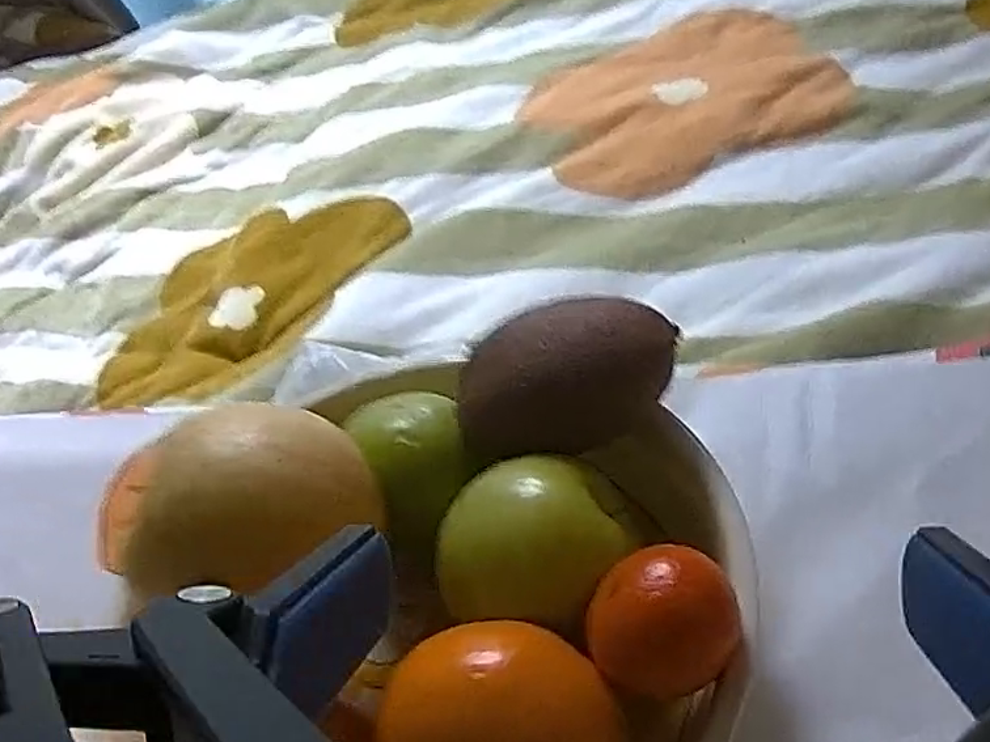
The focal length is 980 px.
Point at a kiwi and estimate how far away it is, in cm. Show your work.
Pixel: (571, 372)
Endpoints: (459, 387), (673, 367)
Span in pixels = √((673 - 459)² + (387 - 367)²) = 215 px
True span ≈ 6.1 cm
Depth = focal length × true span / span in pixels = 980 × 6.1 / 215 = 27.8 cm
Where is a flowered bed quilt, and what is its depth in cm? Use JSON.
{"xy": [855, 106], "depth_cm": 76.9}
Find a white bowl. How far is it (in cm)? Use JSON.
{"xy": [665, 473], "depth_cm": 27.1}
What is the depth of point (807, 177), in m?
0.717
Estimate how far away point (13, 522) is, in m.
0.362
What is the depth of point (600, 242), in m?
0.713
